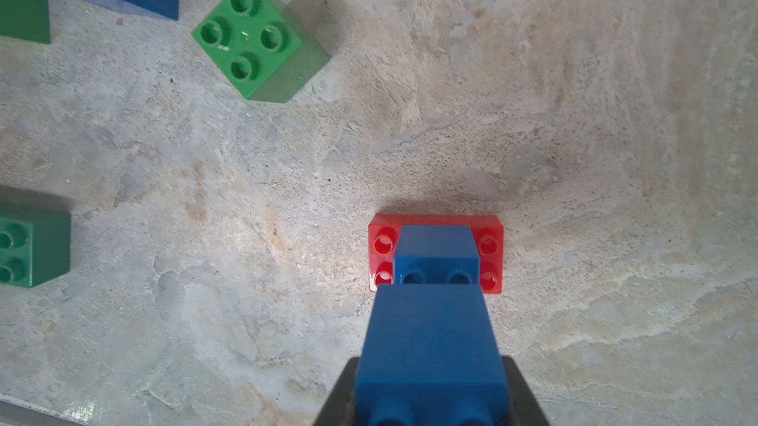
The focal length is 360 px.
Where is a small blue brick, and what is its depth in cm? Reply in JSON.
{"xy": [435, 254], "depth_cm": 13.6}
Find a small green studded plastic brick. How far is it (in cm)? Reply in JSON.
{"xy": [253, 37], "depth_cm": 14.1}
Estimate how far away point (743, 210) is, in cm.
18.5
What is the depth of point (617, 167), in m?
0.183
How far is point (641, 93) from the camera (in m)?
0.178
